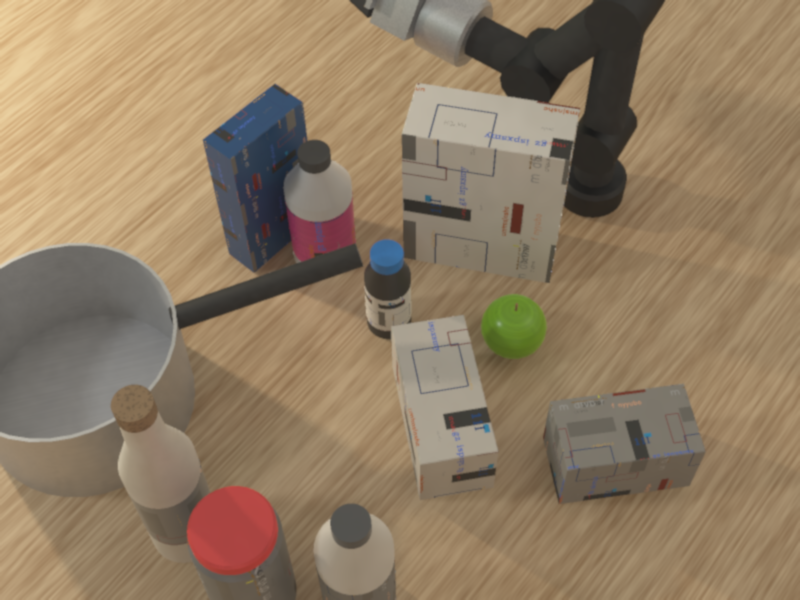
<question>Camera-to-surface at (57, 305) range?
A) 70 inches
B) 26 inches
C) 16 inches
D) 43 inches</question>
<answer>D</answer>
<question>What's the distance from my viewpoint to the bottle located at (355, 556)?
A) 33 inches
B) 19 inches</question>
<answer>A</answer>
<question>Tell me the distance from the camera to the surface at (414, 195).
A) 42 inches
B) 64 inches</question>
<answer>A</answer>
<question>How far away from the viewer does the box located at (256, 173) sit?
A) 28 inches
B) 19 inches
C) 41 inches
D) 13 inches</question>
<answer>C</answer>
